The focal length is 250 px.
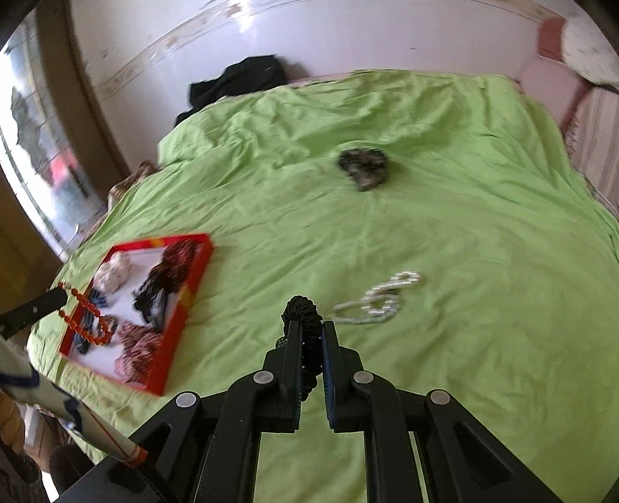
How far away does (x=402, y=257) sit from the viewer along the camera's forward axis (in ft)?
1.021

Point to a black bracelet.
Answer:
(302, 310)

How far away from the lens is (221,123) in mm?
599

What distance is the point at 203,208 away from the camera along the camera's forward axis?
1.648 ft

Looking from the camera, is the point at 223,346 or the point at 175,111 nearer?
the point at 223,346

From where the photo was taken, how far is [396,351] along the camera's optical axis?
22.4 cm

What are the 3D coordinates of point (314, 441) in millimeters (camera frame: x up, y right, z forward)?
(-165, 5, 172)

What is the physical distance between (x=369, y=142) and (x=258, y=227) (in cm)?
29.3

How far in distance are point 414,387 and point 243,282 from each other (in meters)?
0.246

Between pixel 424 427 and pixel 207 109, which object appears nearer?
pixel 424 427

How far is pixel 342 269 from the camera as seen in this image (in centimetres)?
31.2

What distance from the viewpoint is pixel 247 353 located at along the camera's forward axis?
254 mm

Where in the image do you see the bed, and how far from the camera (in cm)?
[475, 235], 30.7 cm

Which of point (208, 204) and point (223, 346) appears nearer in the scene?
point (223, 346)

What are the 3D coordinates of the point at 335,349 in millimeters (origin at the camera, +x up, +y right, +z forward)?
(-38, 10, 91)

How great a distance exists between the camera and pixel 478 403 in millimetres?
162

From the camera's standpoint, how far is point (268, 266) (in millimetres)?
342

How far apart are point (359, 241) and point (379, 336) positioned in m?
0.143

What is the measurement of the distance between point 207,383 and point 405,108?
59.1cm
